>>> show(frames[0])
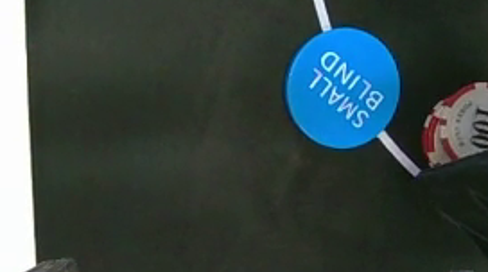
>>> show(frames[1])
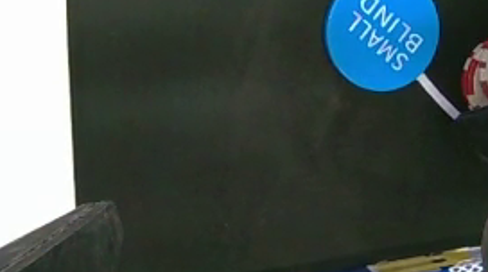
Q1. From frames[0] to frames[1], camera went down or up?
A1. down

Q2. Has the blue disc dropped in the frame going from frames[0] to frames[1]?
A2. no

